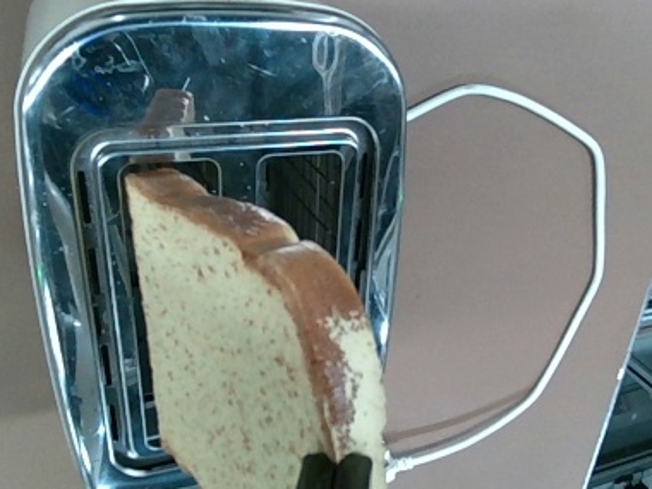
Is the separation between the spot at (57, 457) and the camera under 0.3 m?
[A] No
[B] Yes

A

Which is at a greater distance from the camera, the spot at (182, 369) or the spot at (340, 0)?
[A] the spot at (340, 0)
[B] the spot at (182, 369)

A

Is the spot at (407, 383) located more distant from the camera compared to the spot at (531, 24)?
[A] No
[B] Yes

B

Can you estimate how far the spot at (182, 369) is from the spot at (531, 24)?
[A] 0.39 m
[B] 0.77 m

A

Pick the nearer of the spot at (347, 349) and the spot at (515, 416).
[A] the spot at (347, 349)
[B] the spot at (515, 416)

A

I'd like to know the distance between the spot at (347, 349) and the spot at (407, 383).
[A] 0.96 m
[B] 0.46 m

B

